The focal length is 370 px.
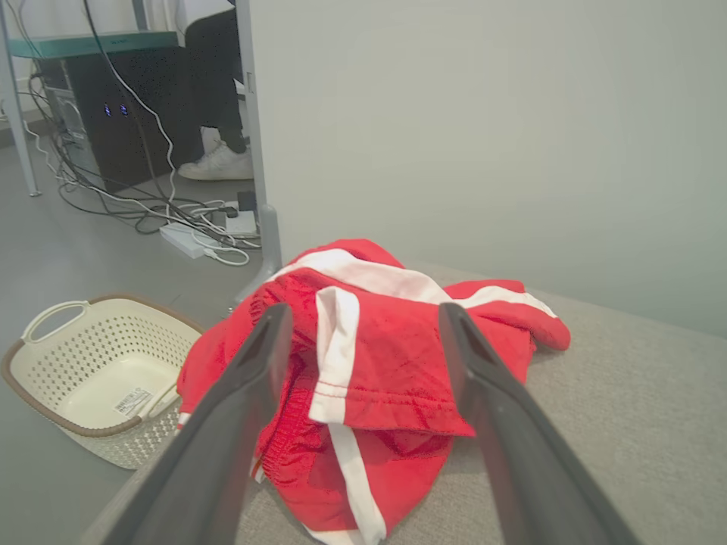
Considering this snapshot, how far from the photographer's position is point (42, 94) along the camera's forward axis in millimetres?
1255

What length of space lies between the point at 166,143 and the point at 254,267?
31.02 inches

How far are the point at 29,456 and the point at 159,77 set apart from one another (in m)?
1.275

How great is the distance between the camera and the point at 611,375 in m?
0.303

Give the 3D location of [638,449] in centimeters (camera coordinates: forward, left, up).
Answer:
(24.3, -19.3, -12.3)

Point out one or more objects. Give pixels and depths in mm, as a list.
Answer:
- garment (379, 378): 177 mm

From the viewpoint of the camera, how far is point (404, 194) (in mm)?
714

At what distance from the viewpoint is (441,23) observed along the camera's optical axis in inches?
21.97

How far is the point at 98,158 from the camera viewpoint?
1.255 m

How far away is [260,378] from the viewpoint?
81 mm

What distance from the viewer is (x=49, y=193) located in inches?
52.49

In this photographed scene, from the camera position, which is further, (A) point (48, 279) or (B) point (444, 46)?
(A) point (48, 279)

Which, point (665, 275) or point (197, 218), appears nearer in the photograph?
point (665, 275)

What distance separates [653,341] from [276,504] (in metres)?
0.371

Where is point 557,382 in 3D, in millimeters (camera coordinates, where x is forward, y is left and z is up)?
(294, -159, -90)

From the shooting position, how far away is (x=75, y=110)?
3.835ft

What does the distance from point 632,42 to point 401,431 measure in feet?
1.950

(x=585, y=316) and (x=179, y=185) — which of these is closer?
(x=585, y=316)
